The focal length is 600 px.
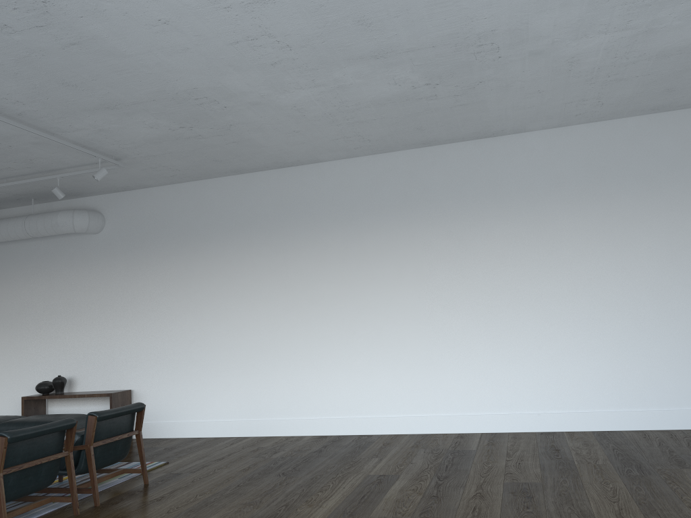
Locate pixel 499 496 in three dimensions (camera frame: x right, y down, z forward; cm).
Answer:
(105, 163, 410)

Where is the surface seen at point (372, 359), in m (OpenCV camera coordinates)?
(0.30, 1.15, 6.85)

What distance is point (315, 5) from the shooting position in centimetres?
374

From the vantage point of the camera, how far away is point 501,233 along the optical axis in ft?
21.6

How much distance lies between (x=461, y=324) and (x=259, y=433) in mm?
2729

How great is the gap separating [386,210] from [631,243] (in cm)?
263

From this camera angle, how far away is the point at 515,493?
4.14 m

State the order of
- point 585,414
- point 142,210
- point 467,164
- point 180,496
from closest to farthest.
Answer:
point 180,496 → point 585,414 → point 467,164 → point 142,210

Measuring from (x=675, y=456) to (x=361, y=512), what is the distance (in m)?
2.73

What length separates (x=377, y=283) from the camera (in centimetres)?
691

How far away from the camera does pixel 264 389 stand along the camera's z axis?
7181 millimetres

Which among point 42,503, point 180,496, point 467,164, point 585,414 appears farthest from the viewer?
point 467,164

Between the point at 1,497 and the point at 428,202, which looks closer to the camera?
the point at 1,497

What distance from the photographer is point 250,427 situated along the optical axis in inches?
282

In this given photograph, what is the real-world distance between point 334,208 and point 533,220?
2276 mm

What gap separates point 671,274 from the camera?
607cm

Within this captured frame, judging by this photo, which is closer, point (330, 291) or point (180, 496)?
point (180, 496)

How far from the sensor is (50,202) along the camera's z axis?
8.32 metres

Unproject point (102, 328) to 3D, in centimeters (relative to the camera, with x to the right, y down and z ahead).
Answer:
(-320, 92, 790)

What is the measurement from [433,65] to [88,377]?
19.7 ft

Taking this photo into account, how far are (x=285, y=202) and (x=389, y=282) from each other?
1640 mm

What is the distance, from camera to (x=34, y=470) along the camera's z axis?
4.12 metres

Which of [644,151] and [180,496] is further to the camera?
[644,151]
